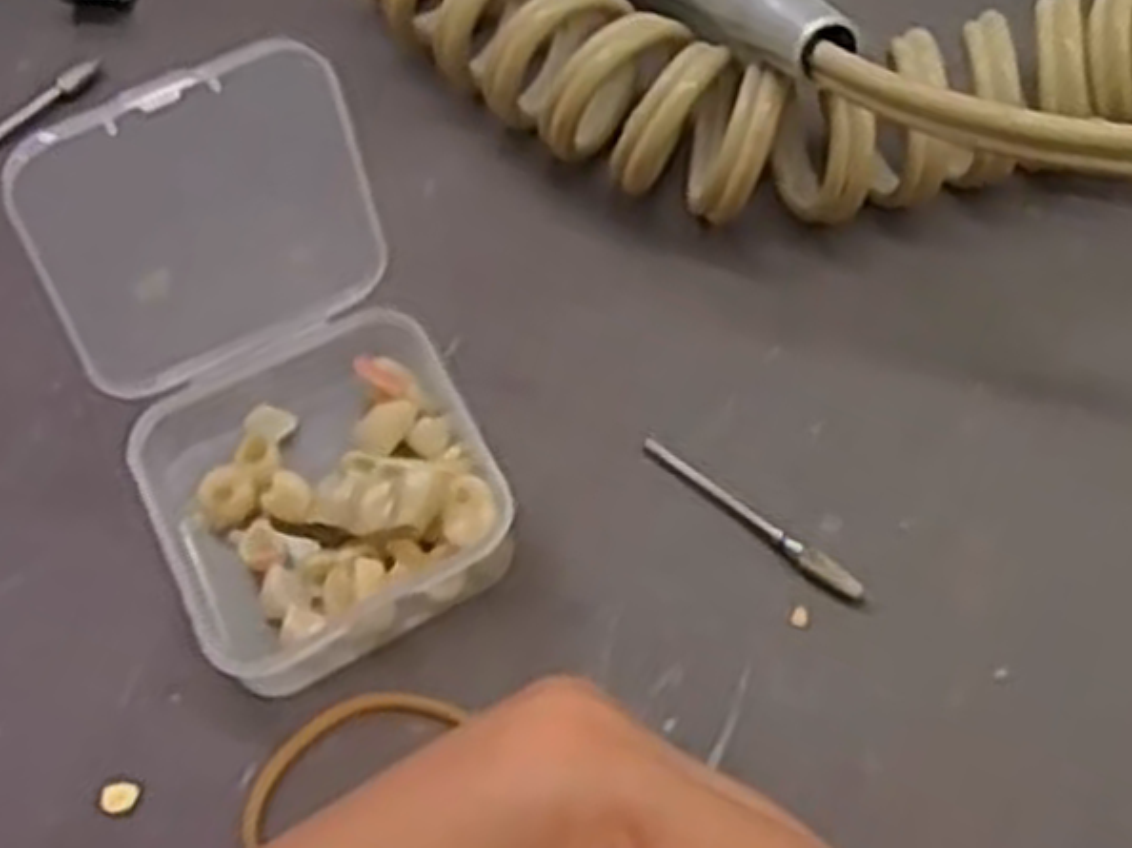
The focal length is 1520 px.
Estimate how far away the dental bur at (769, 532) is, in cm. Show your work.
Edges: (643, 450), (865, 598)
Actual size ≈ 4.7 cm
Size in the image = √((865 − 643)² + (598 − 450)²) = 267 px
Depth = focal length × actual size ÷ size in the image = 1520 × 4.7 ÷ 267 = 26.8 cm
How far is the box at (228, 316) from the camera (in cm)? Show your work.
Edges: (143, 81), (390, 640)
Actual size ≈ 10.1 cm
Size in the image = √((390 − 143)² + (640 − 81)²) = 611 px
Depth = focal length × actual size ÷ size in the image = 1520 × 10.1 ÷ 611 = 25.1 cm
